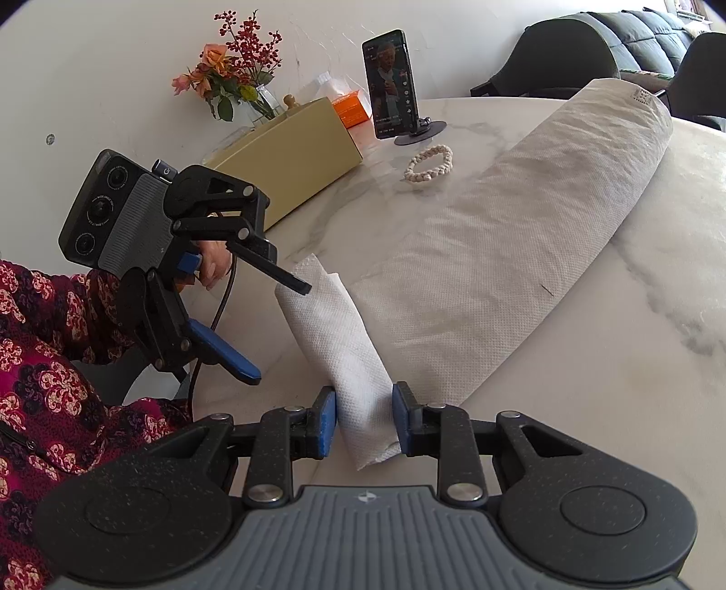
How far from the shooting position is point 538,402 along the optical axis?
0.454 feet

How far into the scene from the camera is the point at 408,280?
21.8 centimetres

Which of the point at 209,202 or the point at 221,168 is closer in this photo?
the point at 209,202

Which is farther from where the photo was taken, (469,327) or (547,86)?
(547,86)

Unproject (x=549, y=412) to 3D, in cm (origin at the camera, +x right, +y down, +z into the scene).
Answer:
(8.3, 4.5, 13.2)

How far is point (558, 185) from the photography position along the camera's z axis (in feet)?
0.62

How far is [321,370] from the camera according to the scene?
0.498 ft

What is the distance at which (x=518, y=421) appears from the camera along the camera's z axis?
0.268ft

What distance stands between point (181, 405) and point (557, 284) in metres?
0.39

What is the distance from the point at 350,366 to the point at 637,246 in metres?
0.19

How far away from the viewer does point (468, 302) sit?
17.9 centimetres

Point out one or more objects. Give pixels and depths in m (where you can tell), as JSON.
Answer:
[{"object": "stand", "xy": [415, 136]}, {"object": "orange tissue box", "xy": [352, 107], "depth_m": 0.665}, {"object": "flower vase", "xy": [236, 77], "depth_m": 0.592}, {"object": "yellow box", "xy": [291, 168], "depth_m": 0.428}, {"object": "marble table", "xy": [613, 386], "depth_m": 0.122}, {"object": "white fabric shopping bag", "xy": [499, 254], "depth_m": 0.187}]

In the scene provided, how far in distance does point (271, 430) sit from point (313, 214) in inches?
14.82

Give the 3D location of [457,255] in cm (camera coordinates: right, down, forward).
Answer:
(5.9, -3.7, 20.9)

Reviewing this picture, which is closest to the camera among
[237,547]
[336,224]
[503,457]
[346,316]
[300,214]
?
[237,547]

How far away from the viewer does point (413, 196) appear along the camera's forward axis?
1.083 ft

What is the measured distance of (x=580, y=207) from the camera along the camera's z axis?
6.76 inches

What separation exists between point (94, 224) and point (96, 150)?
0.77 m
